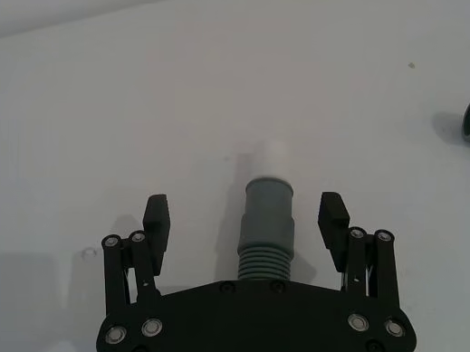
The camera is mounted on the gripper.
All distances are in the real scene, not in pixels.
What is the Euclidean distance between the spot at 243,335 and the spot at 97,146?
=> approx. 13.3 centimeters
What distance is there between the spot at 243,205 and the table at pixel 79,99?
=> approx. 11.6 centimeters
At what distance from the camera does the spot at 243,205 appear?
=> approx. 18.0 centimeters
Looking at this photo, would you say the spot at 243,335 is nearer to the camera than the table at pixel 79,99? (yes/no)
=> yes
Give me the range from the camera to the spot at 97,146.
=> approx. 19.0 centimeters
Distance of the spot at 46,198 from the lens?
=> approx. 17.3 centimeters
